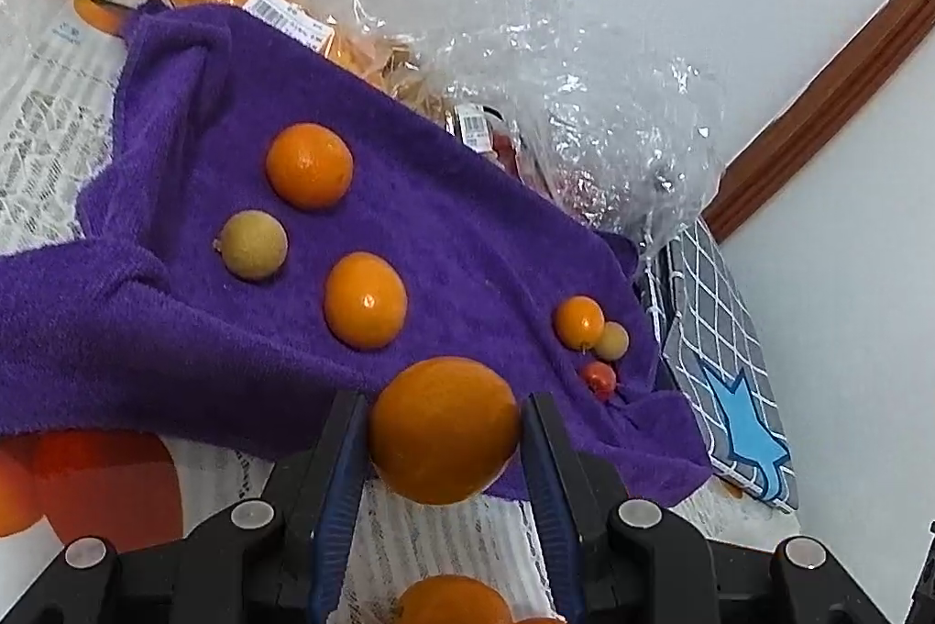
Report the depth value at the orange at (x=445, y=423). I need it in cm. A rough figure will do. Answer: around 11 centimetres
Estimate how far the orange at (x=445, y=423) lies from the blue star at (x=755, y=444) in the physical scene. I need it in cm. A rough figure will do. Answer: around 46 centimetres
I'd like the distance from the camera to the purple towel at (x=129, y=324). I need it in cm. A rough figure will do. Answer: around 12 centimetres
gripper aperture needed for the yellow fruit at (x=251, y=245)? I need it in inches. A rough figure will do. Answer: around 1 inch
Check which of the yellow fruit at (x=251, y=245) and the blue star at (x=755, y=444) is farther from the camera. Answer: the blue star
